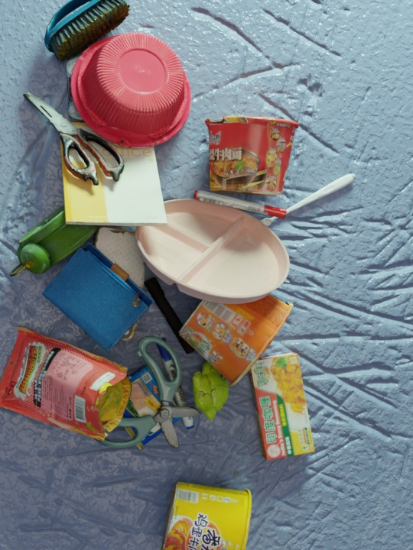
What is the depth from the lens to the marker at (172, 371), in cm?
109.0
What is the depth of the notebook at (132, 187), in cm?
103.6
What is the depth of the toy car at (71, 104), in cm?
109.1
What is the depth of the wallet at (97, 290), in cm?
101.7
